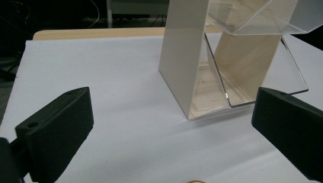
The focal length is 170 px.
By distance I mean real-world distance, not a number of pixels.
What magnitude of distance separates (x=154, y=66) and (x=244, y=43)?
0.561 feet

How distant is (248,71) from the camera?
0.955ft

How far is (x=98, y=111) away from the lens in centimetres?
23.2

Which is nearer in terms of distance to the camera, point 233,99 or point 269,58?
point 269,58

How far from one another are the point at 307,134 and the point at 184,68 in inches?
7.09

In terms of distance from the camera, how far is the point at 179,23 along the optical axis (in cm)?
23.5

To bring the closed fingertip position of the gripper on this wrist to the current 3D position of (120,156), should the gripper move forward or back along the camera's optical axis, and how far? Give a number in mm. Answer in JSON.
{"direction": "forward", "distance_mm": 78}

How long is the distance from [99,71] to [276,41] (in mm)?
287

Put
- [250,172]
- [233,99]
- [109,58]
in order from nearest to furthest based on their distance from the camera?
[250,172], [233,99], [109,58]

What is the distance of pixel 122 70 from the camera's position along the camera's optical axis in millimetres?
309

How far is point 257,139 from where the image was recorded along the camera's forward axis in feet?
0.786

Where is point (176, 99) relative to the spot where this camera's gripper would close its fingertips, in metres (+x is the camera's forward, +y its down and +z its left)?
(0.157, 0.011, -0.015)

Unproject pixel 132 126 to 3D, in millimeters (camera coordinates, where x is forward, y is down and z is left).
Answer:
(223, 46, 40)

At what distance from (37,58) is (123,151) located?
242 mm

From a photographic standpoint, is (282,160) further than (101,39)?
No

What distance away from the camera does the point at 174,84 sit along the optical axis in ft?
0.895

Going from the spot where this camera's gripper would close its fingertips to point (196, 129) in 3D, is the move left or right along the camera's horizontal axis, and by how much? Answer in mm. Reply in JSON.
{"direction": "right", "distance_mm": 40}

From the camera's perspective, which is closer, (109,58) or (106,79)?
(106,79)

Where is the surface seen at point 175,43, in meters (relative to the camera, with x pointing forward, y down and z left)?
(0.251, -0.074, -0.021)

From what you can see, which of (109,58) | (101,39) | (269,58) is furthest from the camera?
(101,39)

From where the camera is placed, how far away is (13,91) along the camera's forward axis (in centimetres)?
23.5

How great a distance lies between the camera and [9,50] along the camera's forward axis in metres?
1.258

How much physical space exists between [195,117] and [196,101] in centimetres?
3.1

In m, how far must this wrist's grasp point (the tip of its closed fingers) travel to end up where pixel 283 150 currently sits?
0.064

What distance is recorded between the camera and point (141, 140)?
209mm

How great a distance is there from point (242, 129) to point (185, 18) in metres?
0.180

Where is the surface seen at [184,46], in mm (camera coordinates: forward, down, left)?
(230, -62, -31)
